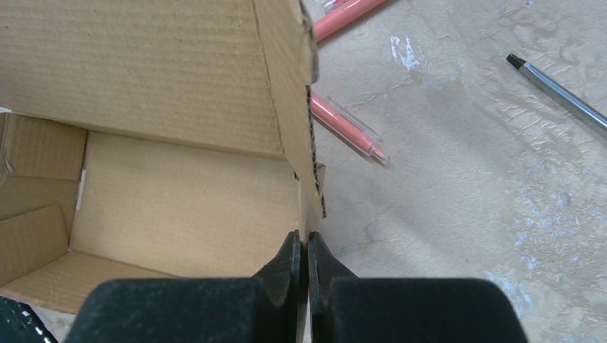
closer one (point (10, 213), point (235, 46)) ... point (235, 46)
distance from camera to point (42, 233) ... 19.6cm
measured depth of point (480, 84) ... 18.4cm
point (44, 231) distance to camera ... 19.7cm
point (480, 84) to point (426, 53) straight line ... 3.7cm
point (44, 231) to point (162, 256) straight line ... 7.6cm
